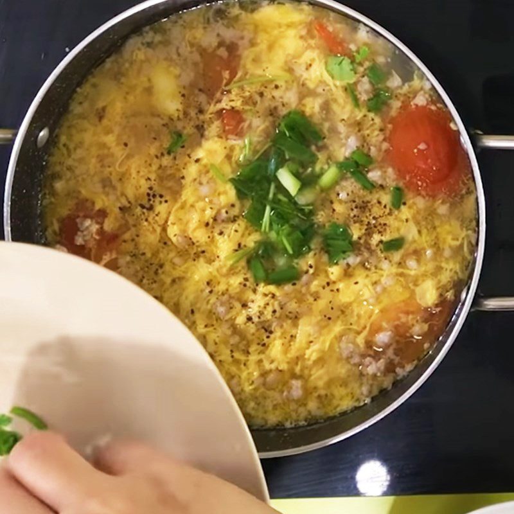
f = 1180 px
distance from the surface at (63, 272) to the red tomato piece near (426, 151): 8 inches
the red tomato piece near (426, 151) rearward offset from the surface at (16, 281): 5 inches
the surface at (63, 272) distance from lens: 18 inches
